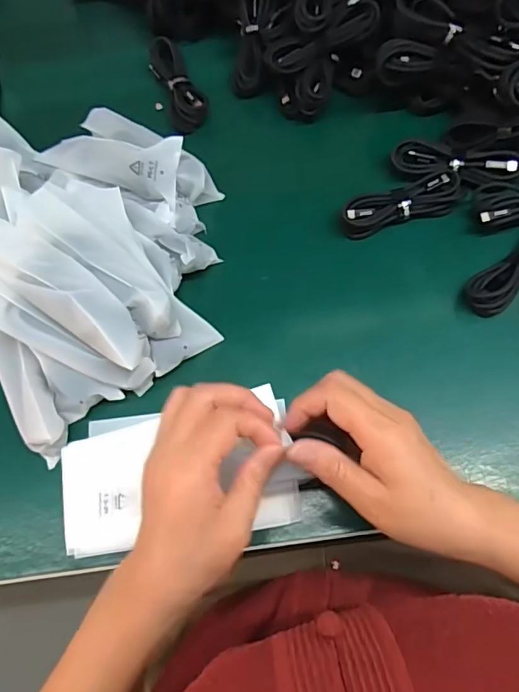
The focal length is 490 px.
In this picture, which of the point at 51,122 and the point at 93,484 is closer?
the point at 93,484

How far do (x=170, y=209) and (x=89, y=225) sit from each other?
0.080 metres

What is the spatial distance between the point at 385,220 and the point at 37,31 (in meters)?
0.472

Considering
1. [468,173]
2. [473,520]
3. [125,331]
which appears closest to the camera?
[473,520]

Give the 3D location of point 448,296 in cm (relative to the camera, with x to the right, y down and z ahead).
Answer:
(16.5, -4.3, 43.0)

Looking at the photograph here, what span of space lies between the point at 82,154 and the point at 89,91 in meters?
0.156

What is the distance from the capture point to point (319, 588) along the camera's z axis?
14.22 inches

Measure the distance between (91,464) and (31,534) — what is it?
0.065m

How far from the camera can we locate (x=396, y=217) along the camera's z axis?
17.21 inches

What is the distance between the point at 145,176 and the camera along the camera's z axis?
42.5 cm

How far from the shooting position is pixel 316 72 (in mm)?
477

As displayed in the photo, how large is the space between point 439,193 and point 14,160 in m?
0.370

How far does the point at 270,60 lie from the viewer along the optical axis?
469mm

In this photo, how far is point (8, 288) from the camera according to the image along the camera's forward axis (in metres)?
0.373

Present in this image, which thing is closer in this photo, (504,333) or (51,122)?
(504,333)

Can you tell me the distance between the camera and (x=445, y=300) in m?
0.430

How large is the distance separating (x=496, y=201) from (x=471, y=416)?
0.183 meters

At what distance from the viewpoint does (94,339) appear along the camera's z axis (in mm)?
357

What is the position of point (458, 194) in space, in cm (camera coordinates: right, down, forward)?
(17.8, -13.5, 44.1)

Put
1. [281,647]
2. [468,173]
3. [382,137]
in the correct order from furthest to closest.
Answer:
[382,137] > [468,173] > [281,647]

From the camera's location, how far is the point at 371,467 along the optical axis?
11.33 inches

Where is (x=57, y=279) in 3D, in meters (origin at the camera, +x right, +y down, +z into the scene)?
(-0.146, -0.048, 0.358)

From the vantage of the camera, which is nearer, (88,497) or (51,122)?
(88,497)
